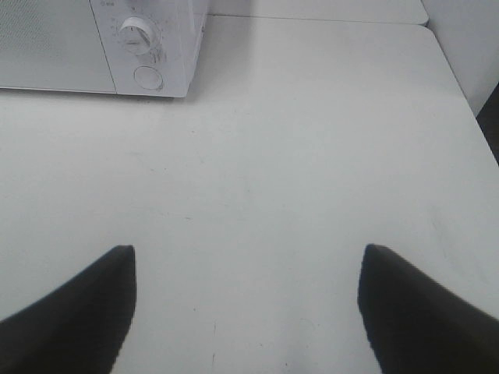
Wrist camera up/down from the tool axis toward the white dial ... up
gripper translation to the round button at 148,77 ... 0.119 m to the left, 0.008 m up and 0.405 m forward
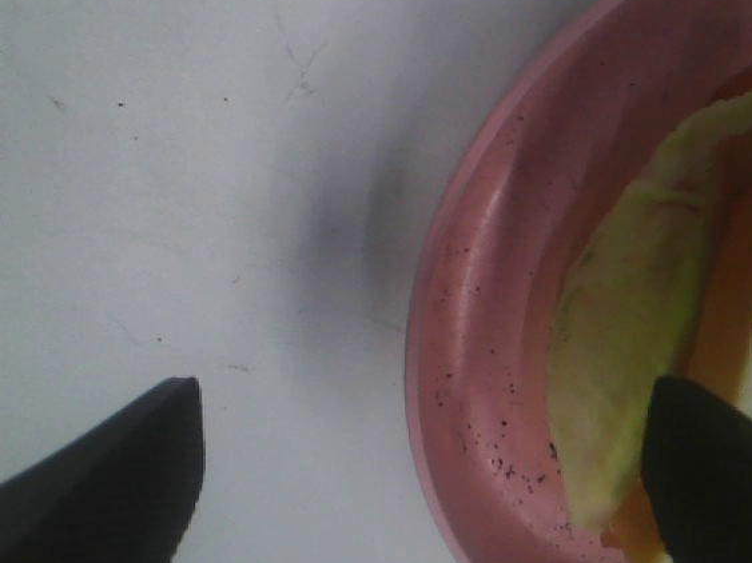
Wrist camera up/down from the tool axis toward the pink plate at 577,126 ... up
